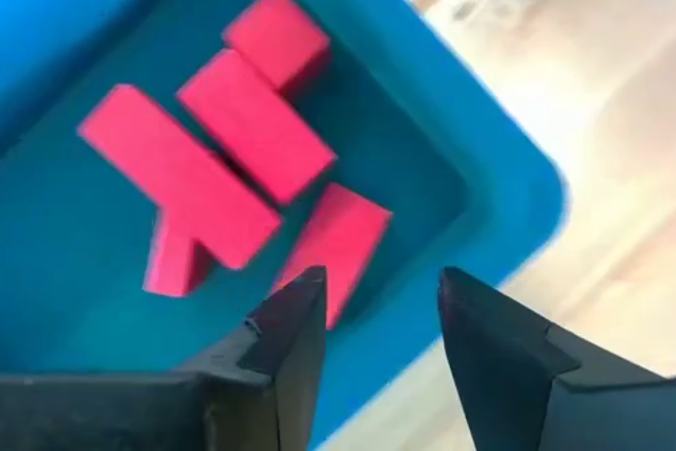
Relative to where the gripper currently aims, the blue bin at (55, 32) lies 13 centimeters left and 6 centimeters up.
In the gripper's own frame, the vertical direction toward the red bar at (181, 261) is down.
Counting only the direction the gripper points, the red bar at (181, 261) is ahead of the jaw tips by 6 centimeters.
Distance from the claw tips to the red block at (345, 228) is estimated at 8 centimeters.
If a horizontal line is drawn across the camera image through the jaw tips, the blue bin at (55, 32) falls above it.
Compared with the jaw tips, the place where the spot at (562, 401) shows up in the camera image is lower.
